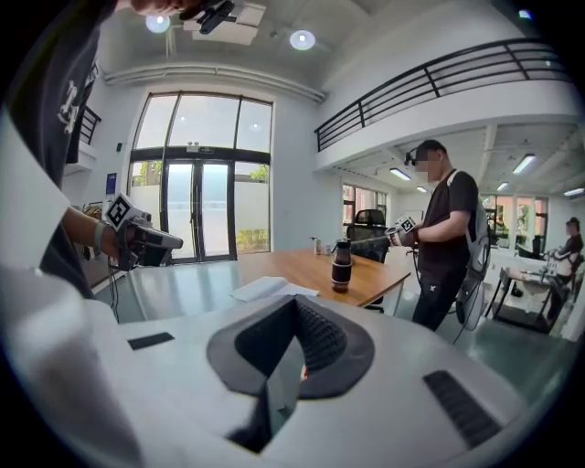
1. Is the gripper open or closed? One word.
Open
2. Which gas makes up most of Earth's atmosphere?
Nitrogen
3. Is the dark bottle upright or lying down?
The dark bottle is standing upright.
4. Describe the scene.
This is a fisheye view of a bright, high-ceilinged room with tall glass doors and a railed upper level. A dark bottle and some white paper are on a wooden table, and a person in dark clothes with a backpack stands beside it. Another person is at a desk in the background on the right.
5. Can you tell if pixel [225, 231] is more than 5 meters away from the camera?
No
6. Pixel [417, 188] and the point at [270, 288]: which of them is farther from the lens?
pixel [417, 188]
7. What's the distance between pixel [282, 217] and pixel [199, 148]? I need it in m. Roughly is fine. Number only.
2.7
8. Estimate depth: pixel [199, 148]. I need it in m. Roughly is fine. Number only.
2.6
